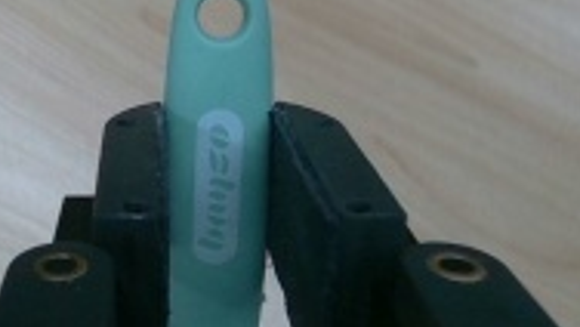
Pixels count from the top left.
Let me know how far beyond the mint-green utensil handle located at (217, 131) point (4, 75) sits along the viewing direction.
about 17.2 centimetres

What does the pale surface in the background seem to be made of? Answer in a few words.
Light wood or wood-look laminate

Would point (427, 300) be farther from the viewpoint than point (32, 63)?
no

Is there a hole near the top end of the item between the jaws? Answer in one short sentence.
Yes, there is a round hole near its top end.

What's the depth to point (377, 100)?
about 30.4 centimetres

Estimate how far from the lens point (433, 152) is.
about 30.2 centimetres

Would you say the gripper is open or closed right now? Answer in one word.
Closed

